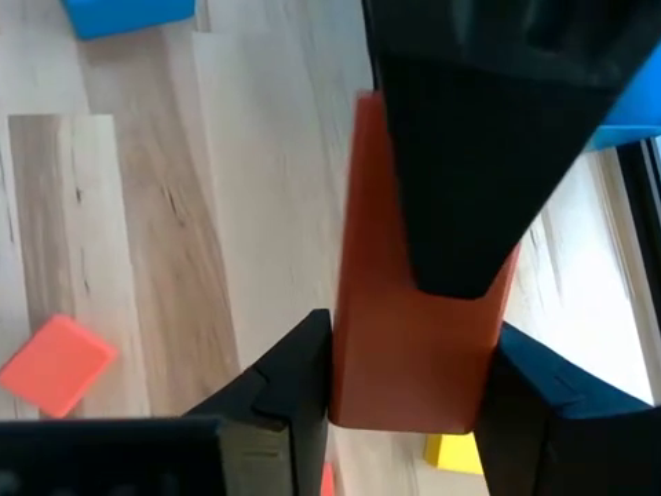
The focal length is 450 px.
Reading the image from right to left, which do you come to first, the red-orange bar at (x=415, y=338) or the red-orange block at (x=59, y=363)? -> The red-orange bar
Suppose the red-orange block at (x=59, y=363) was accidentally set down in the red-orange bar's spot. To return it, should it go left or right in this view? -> Left
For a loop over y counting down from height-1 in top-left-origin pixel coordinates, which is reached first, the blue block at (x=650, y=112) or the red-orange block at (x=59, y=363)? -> The red-orange block
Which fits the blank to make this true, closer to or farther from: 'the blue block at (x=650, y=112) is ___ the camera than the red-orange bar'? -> Farther from
